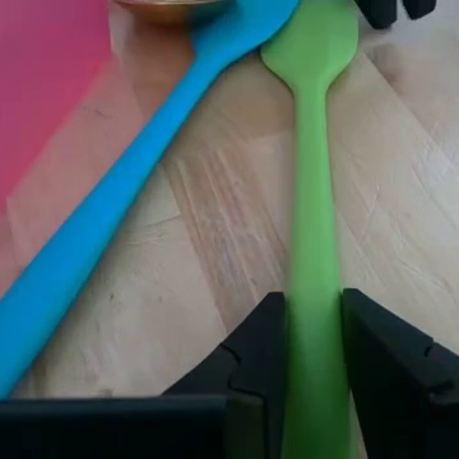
distance gripper fingertips→the green spatula at <314, 191>, in centimetres? Round it. Answer: Distance from the fingertips to the green spatula at <314, 191>: 3 cm.
